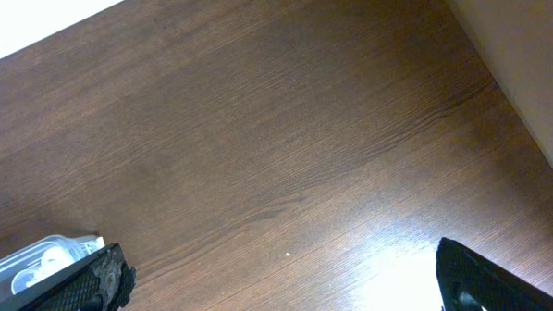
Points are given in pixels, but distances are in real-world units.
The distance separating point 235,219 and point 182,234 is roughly 0.08 meters.
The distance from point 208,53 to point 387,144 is 0.32 meters.
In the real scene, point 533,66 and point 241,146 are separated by 0.45 meters, point to point.
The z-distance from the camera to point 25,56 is 0.46 meters.
